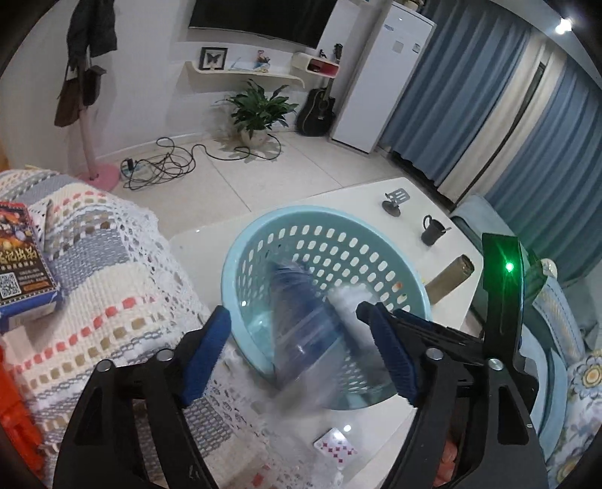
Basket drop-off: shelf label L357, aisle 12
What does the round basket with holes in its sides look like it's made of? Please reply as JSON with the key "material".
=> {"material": "plastic"}
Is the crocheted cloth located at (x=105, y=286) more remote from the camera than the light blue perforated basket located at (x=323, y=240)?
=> no
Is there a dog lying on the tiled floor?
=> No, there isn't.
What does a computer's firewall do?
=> It filters network traffic to block unwanted connections.
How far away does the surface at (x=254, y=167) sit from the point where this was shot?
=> 149 centimeters from the camera.
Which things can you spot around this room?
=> I can see a light blue basket, a patterned woven cover, a potted plant, a guitar, a black cup, a tangled cable, a playing card, a wall-mounted screen, a white cabinet and blue curtains.
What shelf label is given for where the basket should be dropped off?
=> The basket should go to the shelf labelled L357.
